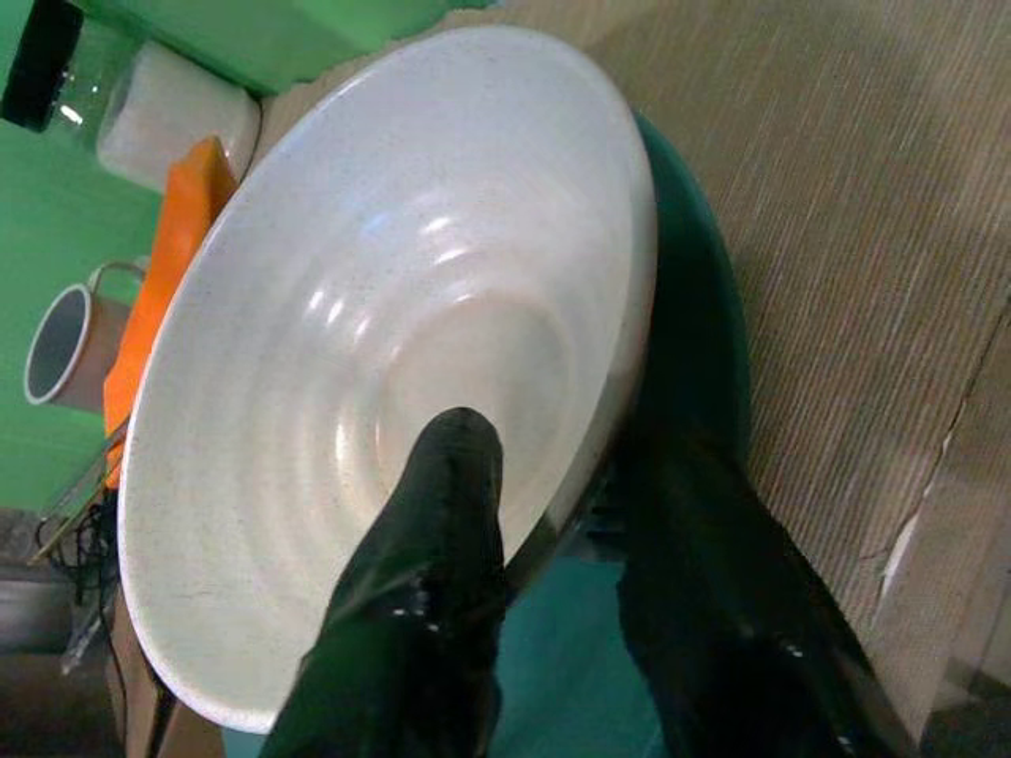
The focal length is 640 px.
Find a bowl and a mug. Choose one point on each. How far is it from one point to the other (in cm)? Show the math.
Bowl: pixel (439, 248), depth ~ 18.1 cm
Mug: pixel (75, 343), depth ~ 42.6 cm
Gap across the image ~ 27.1 cm
Depth gap = 42.6 - 18.1 = 24.5 cm
Total distance = sqrt(gap across the image**2 + depth gap**2) = sqrt(27.1**2 + 24.5**2) = 36.5 cm
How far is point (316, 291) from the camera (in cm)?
18.9
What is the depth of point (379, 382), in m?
0.19
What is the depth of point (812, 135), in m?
0.15
